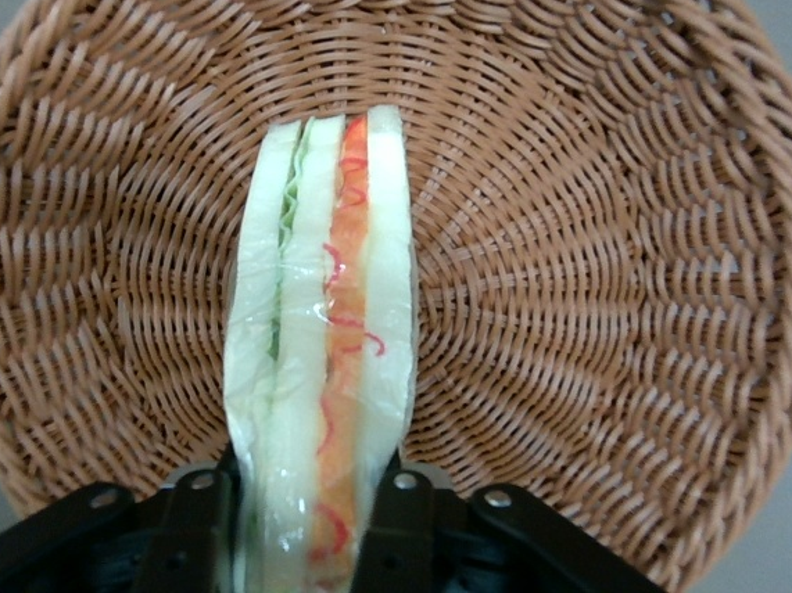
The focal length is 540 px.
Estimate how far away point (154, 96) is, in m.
0.201
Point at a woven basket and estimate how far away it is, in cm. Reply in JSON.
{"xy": [579, 276], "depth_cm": 20.7}
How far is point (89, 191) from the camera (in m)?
0.207
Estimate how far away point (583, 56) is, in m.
0.185
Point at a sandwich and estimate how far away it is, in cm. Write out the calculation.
Position in the image: (322, 372)
Edge pixels: (225, 349), (415, 349)
Span in pixels = 415 − 225 = 190 px
True span ≈ 5.0 cm
Depth = focal length × true span ÷ span in pixels = 540 × 5.0 ÷ 190 = 14.2 cm
